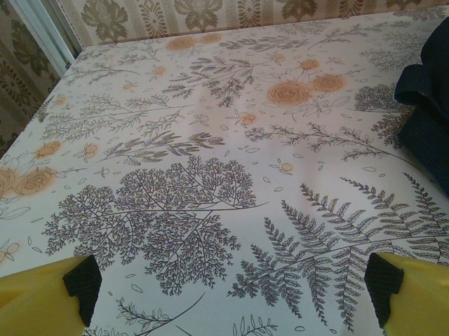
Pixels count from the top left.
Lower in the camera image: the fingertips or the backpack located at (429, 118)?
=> The fingertips are lower in the camera image.
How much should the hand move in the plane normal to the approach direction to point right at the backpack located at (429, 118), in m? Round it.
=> Move the gripper 0.14 meters right and 0.02 meters up.
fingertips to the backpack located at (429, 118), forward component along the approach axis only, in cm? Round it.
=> Around 11 centimeters to go.
